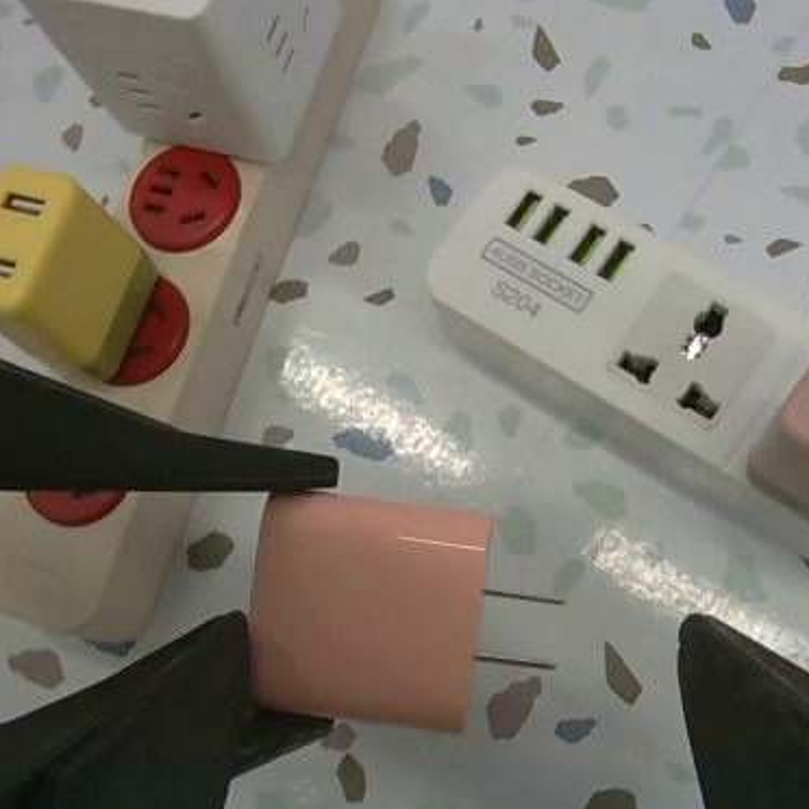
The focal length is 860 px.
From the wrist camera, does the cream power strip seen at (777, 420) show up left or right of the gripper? Right.
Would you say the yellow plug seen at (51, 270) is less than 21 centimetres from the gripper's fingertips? Yes.
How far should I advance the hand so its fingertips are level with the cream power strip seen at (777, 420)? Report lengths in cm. 5.1 centimetres.
